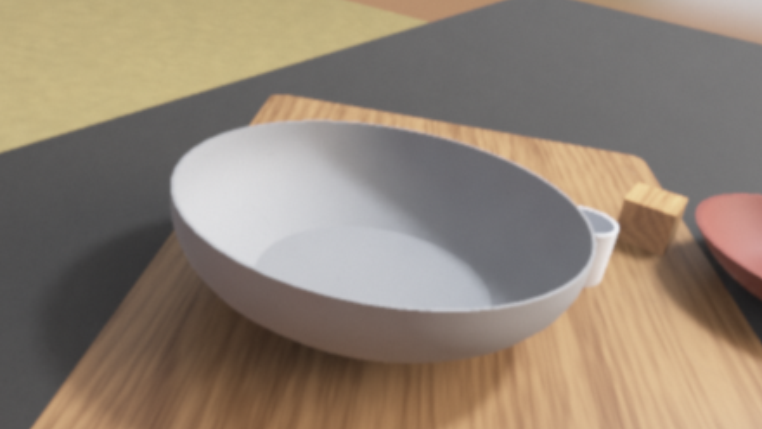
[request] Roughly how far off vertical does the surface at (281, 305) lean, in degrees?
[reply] 9°
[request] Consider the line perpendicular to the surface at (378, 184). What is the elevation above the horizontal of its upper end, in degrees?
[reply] 47°
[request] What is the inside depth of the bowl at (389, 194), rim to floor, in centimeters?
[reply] 4.3 centimeters
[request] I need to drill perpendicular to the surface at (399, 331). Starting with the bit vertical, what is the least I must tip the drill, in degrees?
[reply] 82°
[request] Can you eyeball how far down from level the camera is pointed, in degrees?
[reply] 25°
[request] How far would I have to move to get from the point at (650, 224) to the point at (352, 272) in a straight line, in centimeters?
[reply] 18.0 centimeters
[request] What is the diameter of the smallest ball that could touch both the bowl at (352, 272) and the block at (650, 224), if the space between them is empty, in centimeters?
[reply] 7.9 centimeters
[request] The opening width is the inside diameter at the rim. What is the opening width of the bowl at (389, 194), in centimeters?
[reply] 17.3 centimeters
